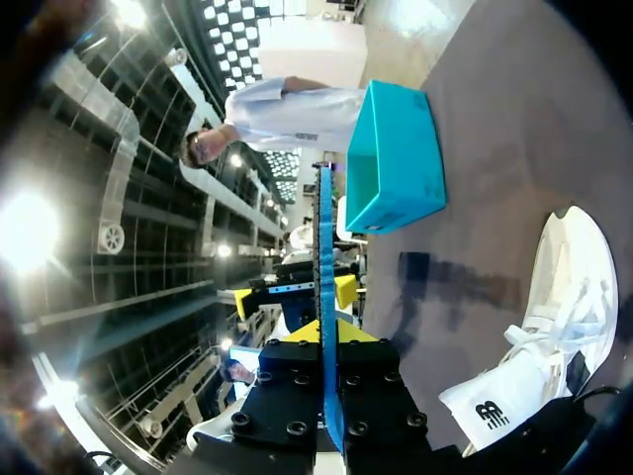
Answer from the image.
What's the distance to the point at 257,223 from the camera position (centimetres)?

Close to 768.6 cm.

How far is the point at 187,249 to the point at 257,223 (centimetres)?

It's about 322.5 cm.

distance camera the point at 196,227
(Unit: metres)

Approximately 5.156 m.

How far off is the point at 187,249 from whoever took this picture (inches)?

It's roughly 191.1 in from the lens.

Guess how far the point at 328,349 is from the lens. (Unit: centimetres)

8.1 cm.

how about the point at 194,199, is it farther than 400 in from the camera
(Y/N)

N

